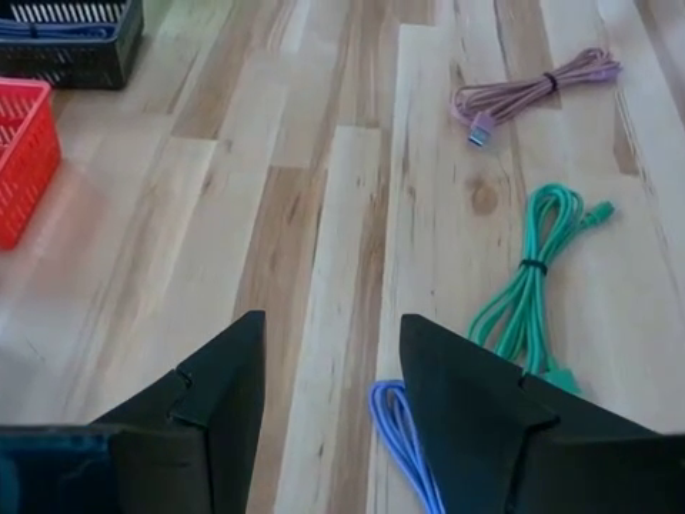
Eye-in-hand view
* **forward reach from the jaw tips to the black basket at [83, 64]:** 0.297 metres.
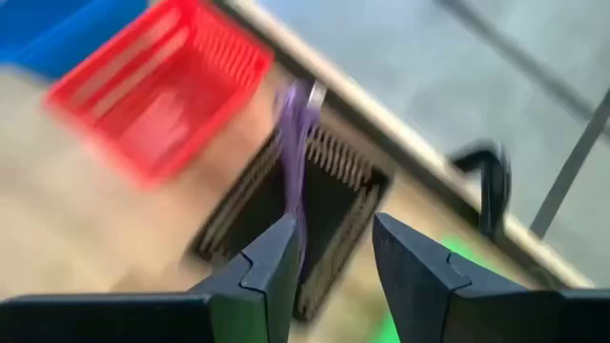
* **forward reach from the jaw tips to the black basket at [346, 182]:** 0.180 metres.
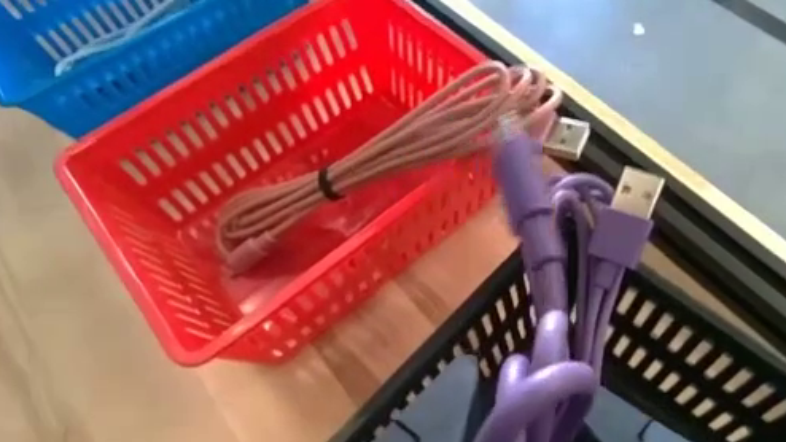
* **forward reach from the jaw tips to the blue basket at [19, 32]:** 0.204 metres.
